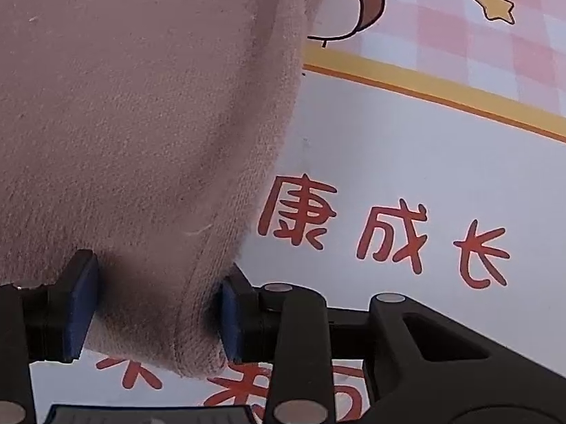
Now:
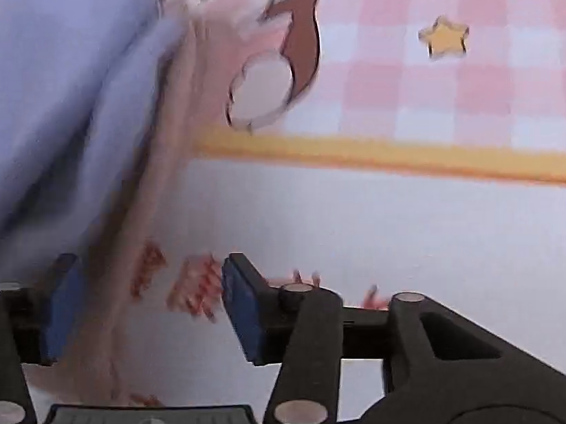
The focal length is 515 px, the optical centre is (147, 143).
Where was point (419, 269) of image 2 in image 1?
[507, 208]
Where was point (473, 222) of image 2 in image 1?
[541, 173]
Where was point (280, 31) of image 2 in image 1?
out of view
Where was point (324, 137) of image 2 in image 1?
[404, 69]
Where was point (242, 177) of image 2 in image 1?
[325, 93]
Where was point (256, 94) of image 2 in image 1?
[323, 11]
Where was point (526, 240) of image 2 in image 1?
out of view
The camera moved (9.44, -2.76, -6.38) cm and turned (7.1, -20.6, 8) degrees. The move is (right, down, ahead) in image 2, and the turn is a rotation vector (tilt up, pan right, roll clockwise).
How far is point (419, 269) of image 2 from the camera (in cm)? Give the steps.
Same point in image 1: (507, 208)
Lens distortion: too large to triangulate
Depth by eye ≈ 16.6 cm
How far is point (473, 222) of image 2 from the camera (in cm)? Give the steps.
Same point in image 1: (541, 173)
Lens distortion: too large to triangulate
Depth by eye ≈ 16.3 cm
